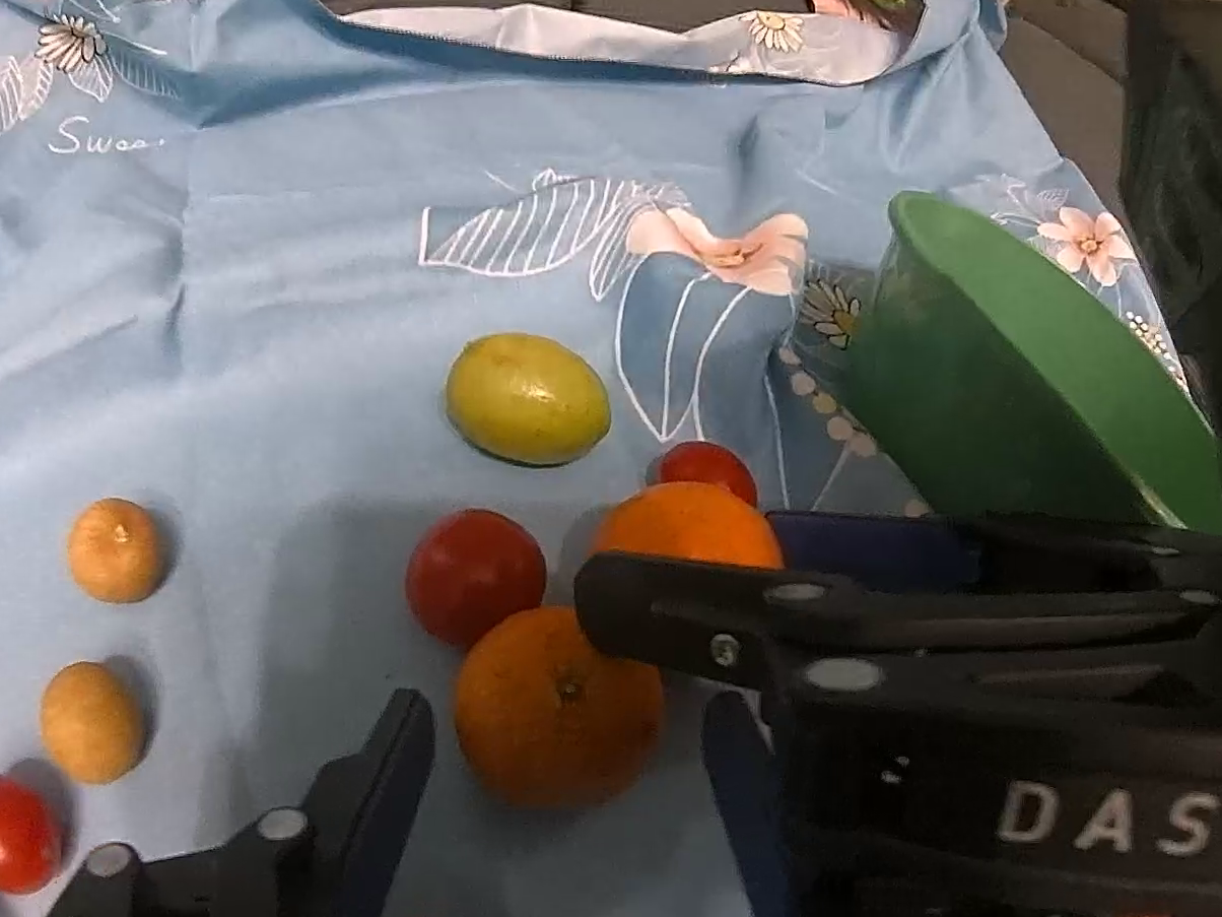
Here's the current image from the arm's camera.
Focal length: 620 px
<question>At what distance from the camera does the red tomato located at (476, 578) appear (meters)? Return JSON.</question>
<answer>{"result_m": 0.132}</answer>
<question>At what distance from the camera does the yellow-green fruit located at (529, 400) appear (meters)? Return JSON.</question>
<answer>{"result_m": 0.161}</answer>
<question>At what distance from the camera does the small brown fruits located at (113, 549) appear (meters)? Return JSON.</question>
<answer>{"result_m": 0.119}</answer>
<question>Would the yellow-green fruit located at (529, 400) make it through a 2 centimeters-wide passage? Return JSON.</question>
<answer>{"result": false}</answer>
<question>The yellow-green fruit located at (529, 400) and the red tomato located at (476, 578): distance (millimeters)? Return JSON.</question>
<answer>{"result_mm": 55}</answer>
